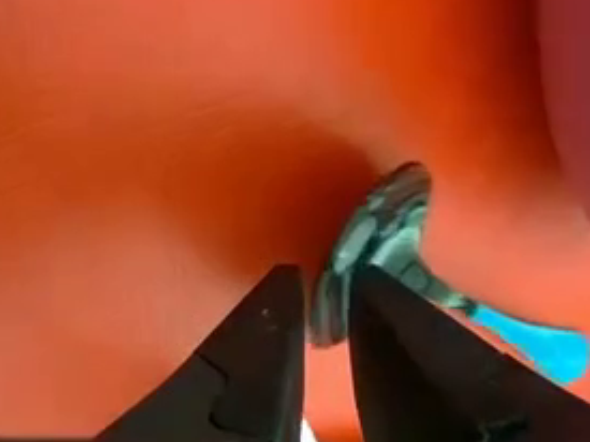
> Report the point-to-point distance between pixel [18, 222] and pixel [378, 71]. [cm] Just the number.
7.2
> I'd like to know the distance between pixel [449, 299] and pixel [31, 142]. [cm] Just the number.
11.2
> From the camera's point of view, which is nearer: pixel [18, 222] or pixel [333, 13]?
pixel [18, 222]
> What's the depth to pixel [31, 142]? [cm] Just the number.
9.1
